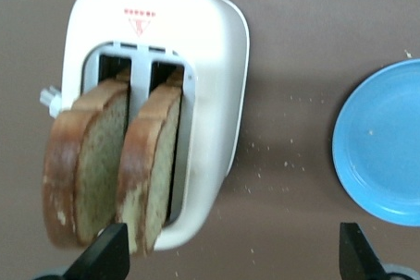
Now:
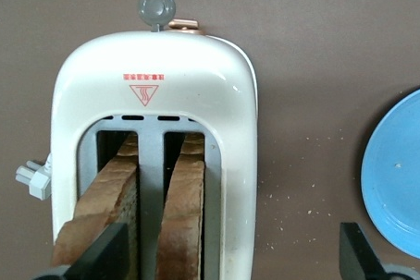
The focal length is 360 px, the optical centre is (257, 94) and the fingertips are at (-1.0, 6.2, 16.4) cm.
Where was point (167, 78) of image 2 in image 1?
[158, 15]
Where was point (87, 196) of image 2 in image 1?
[84, 98]
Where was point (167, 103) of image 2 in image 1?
[157, 37]
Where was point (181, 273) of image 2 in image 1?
[142, 154]
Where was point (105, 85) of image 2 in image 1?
[109, 16]
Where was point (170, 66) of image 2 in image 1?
[162, 6]
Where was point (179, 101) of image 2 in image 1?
[166, 35]
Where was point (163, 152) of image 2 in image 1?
[150, 77]
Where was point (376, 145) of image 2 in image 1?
[351, 111]
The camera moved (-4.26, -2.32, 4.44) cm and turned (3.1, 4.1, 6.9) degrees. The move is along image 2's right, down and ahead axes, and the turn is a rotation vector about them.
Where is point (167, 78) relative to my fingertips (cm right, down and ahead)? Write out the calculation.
In image 1: (158, 15)
Lens distortion: small
Corrected for the turn = (158, 15) rotated by (-3.1, -4.1, -6.9) degrees = (123, 48)
Parallax in x = 123 - 167 = -44 px
Pixels from centre = 123 - 257 = -134 px
Depth = (focal length * move right - pixels from centre * move ahead) / parallax = (360 * (-4.26) - (-134) * 4.44) / (-44) = (-1533.6 - (-594.96)) / (-44) = -938.64 / (-44) = 21.3 cm
Right of the camera = (x - centre x) * depth / focal length = (167 - 257) * 21.3 / 360 = -5.3 cm
Down from the camera = (y - centre y) * depth / focal length = (78 - 94) * 21.3 / 360 = -0.9 cm
From the fingertips = (right, down, depth) - fingertips = (-5.3, -0.9, 21.3) - (-1.0, 6.2, 16.4) = (-4.3, -7.1, 4.9) cm
Between the fingers? no
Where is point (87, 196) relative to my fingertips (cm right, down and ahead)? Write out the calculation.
In image 1: (84, 98)
Lens distortion: small
Corrected for the turn = (84, 98) rotated by (-3.1, -4.1, -6.9) degrees = (53, 141)
Parallax in y = 141 - 196 = -55 px
Pixels from centre = 141 - 94 = 47 px
Depth = (focal length * move down - pixels from centre * move ahead) / parallax = (360 * (-2.32) - 47 * 4.44) / (-55) = (-835.2 - 208.68) / (-55) = -1043.88 / (-55) = 19.0 cm
Right of the camera = (x - centre x) * depth / focal length = (87 - 257) * 19.0 / 360 = -9.0 cm
Down from the camera = (y - centre y) * depth / focal length = (196 - 94) * 19.0 / 360 = 5.4 cm
From the fingertips = (right, down, depth) - fingertips = (-9.0, 5.4, 19.0) - (-1.0, 6.2, 16.4) = (-8.0, -0.8, 2.6) cm
Between the fingers? no
